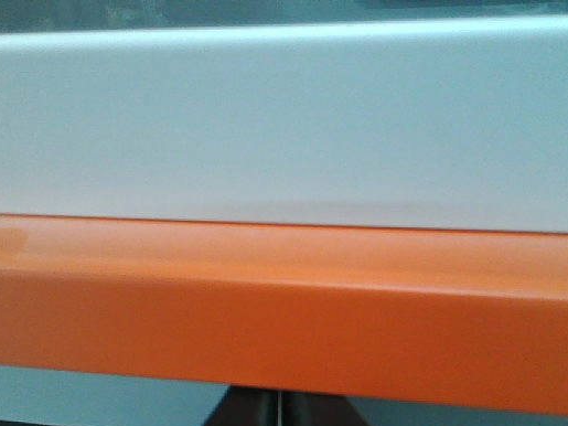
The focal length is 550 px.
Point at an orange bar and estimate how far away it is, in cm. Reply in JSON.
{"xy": [475, 319], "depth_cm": 8.6}
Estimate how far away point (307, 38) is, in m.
0.09
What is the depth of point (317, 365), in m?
0.09
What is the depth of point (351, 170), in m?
0.10
